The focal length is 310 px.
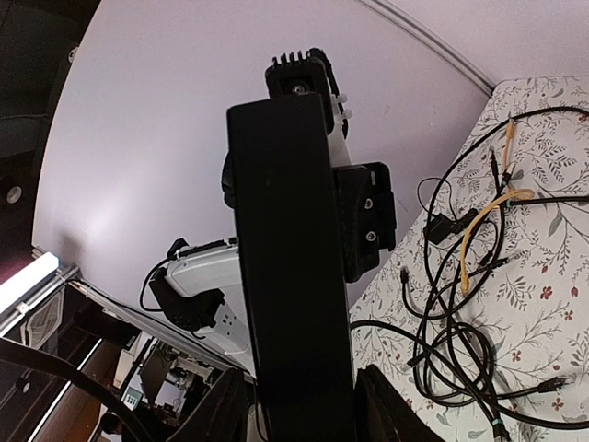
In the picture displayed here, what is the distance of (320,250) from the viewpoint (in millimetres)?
81

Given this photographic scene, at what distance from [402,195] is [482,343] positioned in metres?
0.441

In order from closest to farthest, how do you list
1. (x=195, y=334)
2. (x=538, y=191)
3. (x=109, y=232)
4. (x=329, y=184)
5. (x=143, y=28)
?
(x=329, y=184) < (x=538, y=191) < (x=195, y=334) < (x=143, y=28) < (x=109, y=232)

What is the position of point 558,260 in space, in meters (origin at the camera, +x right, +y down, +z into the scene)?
(0.307, 0.048, 0.276)

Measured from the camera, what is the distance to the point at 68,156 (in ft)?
2.213

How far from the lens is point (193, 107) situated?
25.28 inches

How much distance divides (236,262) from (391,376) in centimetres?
32.3

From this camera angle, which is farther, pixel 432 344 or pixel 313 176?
pixel 432 344

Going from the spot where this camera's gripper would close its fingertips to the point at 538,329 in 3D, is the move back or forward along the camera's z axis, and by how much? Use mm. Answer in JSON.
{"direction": "forward", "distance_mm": 167}

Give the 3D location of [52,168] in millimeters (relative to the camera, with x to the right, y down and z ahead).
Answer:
(-677, -142, 685)

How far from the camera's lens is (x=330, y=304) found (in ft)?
0.263

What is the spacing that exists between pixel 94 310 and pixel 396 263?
3.129 ft

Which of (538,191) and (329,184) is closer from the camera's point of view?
(329,184)

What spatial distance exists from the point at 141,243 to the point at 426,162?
740 mm

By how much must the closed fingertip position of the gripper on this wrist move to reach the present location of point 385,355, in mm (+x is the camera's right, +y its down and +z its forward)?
(158, 192, 416)

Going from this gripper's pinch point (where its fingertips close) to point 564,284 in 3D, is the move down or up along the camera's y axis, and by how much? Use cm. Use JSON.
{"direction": "down", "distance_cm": 2.0}

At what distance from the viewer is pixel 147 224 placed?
2.422 feet

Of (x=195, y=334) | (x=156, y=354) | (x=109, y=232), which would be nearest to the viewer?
(x=195, y=334)

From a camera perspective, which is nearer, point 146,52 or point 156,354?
point 146,52

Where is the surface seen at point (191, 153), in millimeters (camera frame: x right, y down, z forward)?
(-236, -150, 678)

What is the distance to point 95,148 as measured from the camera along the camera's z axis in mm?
670

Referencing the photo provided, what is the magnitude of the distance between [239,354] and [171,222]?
1.229 feet

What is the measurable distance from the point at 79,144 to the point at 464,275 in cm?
88.2

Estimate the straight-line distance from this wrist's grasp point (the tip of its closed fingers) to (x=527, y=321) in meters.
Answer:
0.332

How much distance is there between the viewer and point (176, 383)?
3421 mm

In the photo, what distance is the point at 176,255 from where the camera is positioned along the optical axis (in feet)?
1.441

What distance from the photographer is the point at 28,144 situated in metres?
1.958
